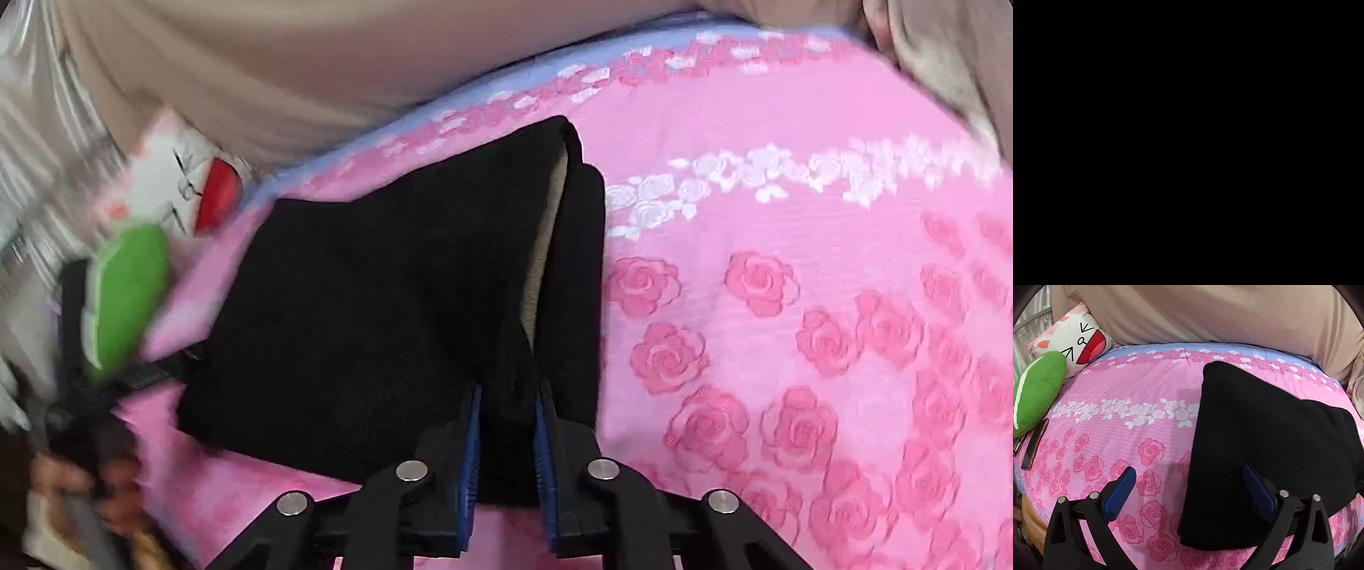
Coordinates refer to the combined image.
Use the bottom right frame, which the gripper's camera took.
### For this image, determine the depth of the black pants at column 1265, row 425. Tell me briefly.
Estimated at 13.0 cm.

### Compare the pink rose-print bedsheet at column 1144, row 389 with the beige drape at column 1210, row 313: which one is closer to the camera? Tell me briefly.
Going with the pink rose-print bedsheet.

### From this vantage point, how far off is the spot at pixel column 1189, row 428? Tell me briefly.
Approximately 18.9 cm.

### Please determine how far apart the black pants at column 1265, row 425 and the beige drape at column 1210, row 313 are. Tell me briefly.
Somewhere around 40.3 cm.

### Could you work out the distance between the pink rose-print bedsheet at column 1144, row 389 and the spot at pixel column 1236, row 495? Tell me briefly.
Around 24.4 cm.

### Identify the one closer to the camera: the spot at pixel column 1142, row 436 or the spot at pixel column 1285, row 408. Answer in a sentence.
The spot at pixel column 1285, row 408 is nearer the lens.

### Which has the lower depth value, the spot at pixel column 1230, row 460 or the spot at pixel column 1159, row 466? Answer in a sentence.
The spot at pixel column 1230, row 460 sits closer.

